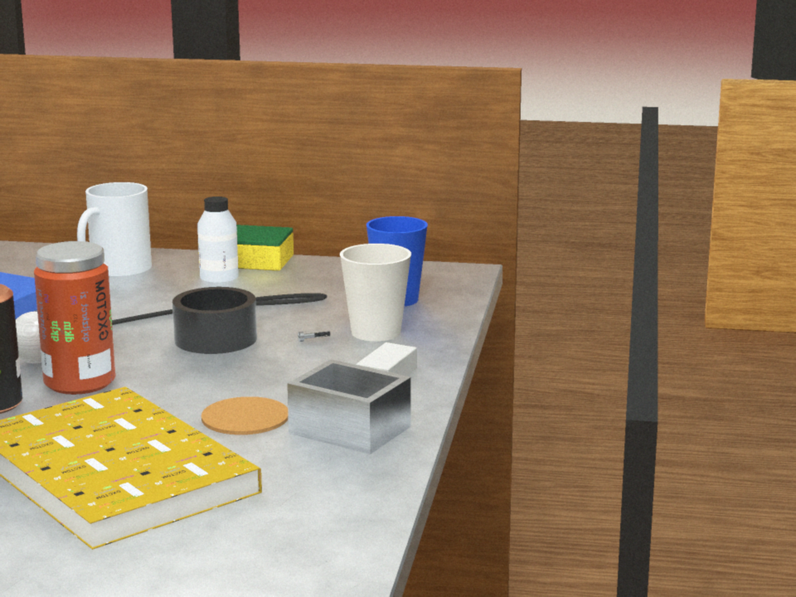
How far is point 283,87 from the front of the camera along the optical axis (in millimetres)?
2019

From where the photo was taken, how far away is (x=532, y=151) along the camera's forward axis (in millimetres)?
5490

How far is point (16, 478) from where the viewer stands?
1321 mm

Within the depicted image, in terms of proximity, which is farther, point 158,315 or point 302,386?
point 158,315

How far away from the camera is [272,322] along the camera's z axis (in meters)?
1.740

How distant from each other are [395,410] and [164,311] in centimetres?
45.1

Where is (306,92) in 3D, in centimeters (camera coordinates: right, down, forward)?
(-12.5, -28.2, 201.6)

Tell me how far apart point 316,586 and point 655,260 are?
0.393m

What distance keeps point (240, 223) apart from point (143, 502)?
0.895m

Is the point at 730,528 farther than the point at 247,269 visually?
Yes

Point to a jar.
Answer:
(75, 317)

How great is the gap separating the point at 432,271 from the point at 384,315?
0.272 m

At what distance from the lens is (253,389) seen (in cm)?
154.5

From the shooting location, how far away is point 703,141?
564.3cm

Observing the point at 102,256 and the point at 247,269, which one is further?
the point at 247,269

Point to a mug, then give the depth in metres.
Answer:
(118, 225), 1.891 metres

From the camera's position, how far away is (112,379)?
5.089ft

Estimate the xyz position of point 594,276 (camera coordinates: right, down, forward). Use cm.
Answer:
(54.2, -6.0, 405.6)

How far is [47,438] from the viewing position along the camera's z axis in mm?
1368
